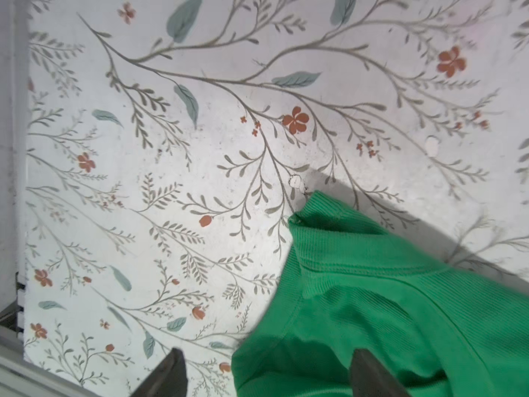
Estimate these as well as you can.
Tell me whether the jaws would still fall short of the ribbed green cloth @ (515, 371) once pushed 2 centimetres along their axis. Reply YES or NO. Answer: YES
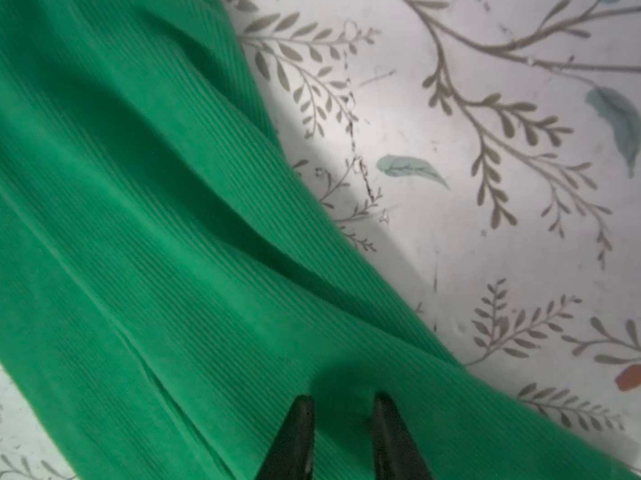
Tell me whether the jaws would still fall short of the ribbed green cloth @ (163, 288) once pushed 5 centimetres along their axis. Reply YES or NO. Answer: NO
